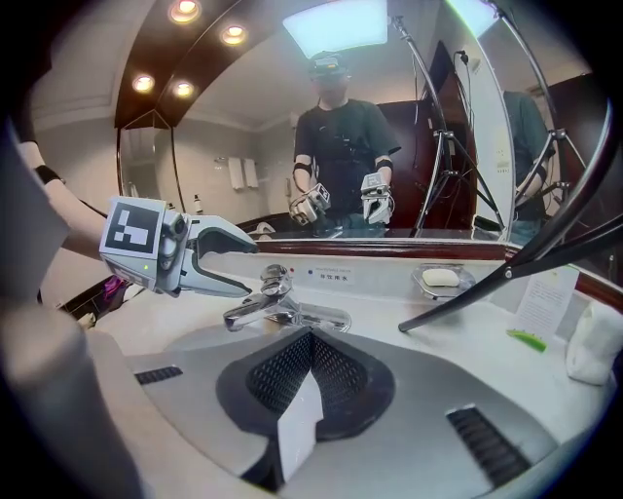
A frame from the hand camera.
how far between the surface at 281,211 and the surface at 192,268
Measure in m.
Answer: ~1.915 m
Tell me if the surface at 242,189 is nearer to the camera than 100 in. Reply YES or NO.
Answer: YES
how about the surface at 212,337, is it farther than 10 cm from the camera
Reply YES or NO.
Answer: YES
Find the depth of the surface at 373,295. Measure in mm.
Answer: ~300 mm
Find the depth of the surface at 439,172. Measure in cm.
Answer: ~31.7 cm
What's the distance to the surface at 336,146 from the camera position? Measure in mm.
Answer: ~675 mm
